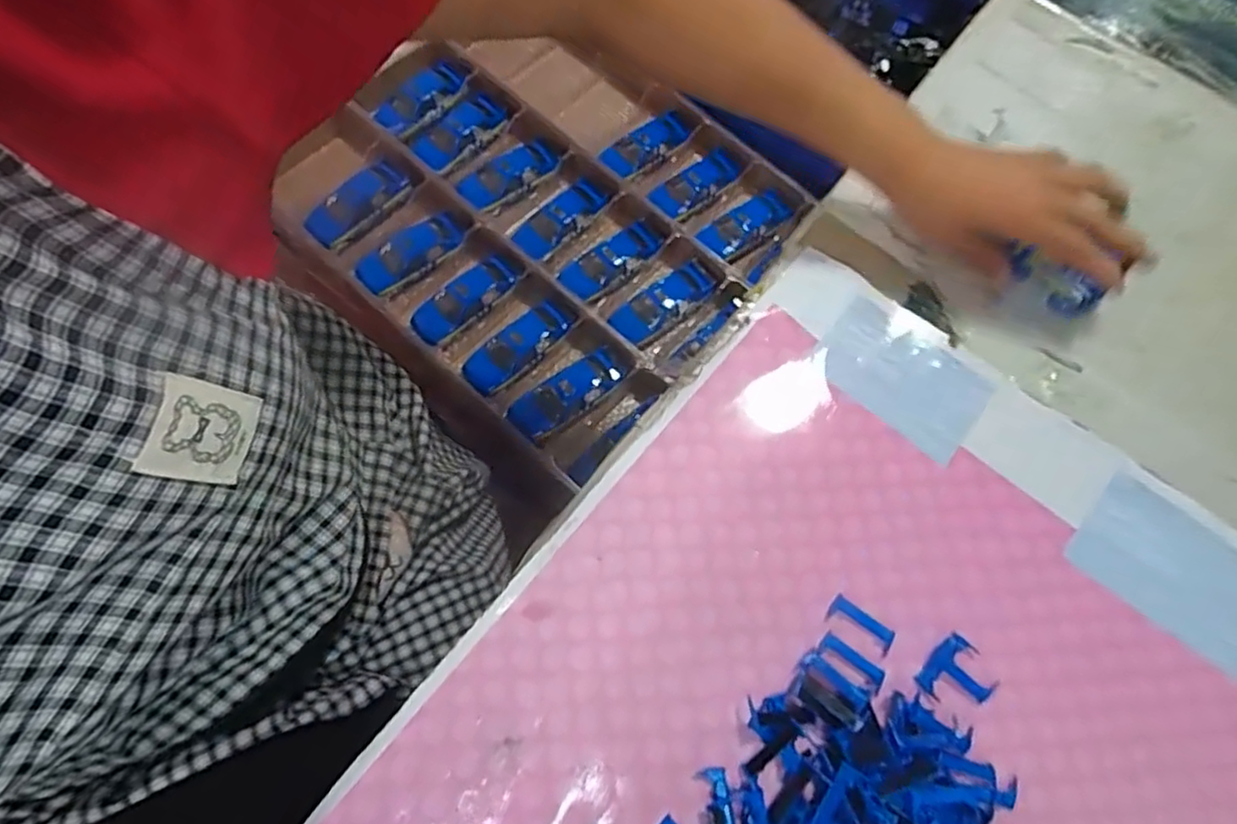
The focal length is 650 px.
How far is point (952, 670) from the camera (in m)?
0.36
